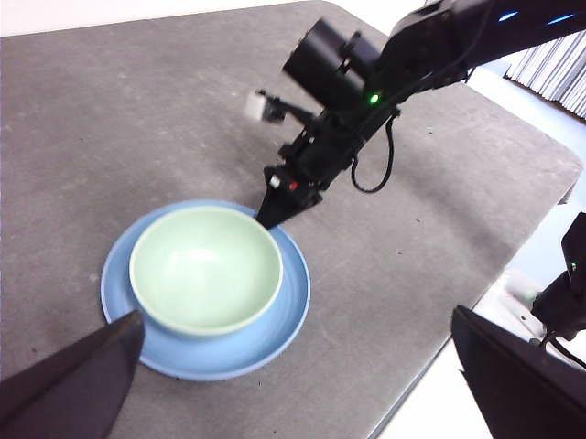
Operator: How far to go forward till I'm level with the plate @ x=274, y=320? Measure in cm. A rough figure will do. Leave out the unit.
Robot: 25
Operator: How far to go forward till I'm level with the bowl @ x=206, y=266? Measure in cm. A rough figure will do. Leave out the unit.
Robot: 29
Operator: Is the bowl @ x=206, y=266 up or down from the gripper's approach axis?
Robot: down
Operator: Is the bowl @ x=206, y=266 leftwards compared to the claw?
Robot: yes
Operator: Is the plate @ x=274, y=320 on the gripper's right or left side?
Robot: left
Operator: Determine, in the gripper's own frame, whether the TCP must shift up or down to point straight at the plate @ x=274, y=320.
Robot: down
